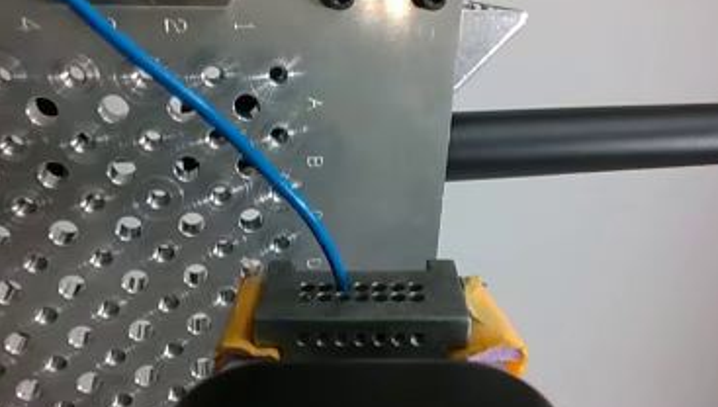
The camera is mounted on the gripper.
what depth is the black plug at (364, 302) at
Around 112 mm.
Taking 500 mm as the threshold, is the point at (609, 40) beyond it from the camera? Reply YES or NO.
NO.
Which is closer to where the photo was taken from, the point at (378, 67) or the point at (134, 6)?
The point at (134, 6).
Depth to the point at (90, 186), please.
Around 187 mm.
what is distance of the point at (163, 233) to the camera
Around 199 mm.
